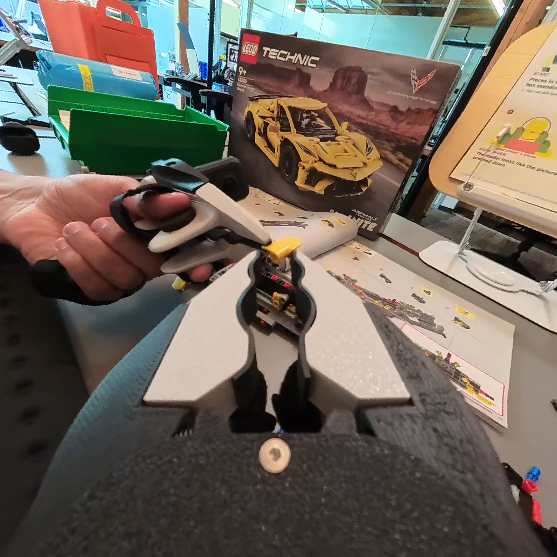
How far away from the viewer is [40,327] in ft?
0.615

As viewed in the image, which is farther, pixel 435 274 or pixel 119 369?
pixel 435 274

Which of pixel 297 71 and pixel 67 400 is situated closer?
pixel 67 400

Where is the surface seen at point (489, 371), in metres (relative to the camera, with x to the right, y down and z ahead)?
(0.223, 0.098, 0.267)

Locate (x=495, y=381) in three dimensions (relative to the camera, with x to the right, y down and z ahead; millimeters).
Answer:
(221, 105, 258)

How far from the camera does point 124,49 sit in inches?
42.23

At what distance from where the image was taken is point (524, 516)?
0.167m

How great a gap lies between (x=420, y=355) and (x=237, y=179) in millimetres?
252

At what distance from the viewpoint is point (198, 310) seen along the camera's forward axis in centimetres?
9.2

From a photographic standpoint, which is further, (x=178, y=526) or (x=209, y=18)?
(x=209, y=18)

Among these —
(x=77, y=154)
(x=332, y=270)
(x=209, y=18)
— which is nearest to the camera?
(x=332, y=270)

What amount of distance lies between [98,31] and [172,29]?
5042 millimetres

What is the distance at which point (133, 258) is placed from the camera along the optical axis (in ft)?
0.610

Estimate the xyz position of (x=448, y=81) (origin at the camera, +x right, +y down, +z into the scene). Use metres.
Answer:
(0.230, -0.266, 0.344)

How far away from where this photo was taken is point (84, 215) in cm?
20.0

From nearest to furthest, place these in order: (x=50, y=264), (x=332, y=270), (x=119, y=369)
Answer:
(x=119, y=369) → (x=50, y=264) → (x=332, y=270)

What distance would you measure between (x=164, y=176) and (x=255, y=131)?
411 mm

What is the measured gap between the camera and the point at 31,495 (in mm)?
119

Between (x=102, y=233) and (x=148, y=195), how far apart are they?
4.4 centimetres

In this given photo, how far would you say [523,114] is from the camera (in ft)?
1.133

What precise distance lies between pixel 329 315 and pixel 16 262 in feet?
0.967

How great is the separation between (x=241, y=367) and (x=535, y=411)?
1.057 ft

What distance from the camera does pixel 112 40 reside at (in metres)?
1.031
